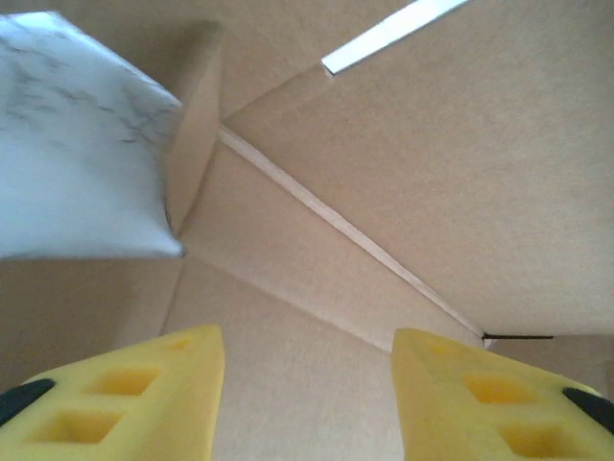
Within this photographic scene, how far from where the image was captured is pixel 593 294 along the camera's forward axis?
200mm

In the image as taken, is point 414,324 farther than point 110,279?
Yes

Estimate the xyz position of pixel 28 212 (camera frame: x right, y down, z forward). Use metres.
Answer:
(-0.070, -0.004, 0.094)

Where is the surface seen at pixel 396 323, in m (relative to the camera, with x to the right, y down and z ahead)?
(0.052, 0.054, 0.213)

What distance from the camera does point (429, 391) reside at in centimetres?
6.9

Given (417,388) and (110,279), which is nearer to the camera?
(417,388)

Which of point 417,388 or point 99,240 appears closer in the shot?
point 417,388

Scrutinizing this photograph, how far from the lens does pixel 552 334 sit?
0.266 metres

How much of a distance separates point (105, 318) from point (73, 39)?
0.082 metres

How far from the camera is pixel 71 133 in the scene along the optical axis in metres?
0.105

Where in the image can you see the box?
(384, 173)

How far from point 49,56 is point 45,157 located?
1.19 inches

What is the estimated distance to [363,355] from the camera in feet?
0.607

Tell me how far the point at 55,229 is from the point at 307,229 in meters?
0.100

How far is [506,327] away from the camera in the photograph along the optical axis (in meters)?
0.275

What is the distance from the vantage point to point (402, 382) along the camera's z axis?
0.087 metres

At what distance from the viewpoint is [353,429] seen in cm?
17.0

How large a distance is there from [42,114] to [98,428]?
84mm
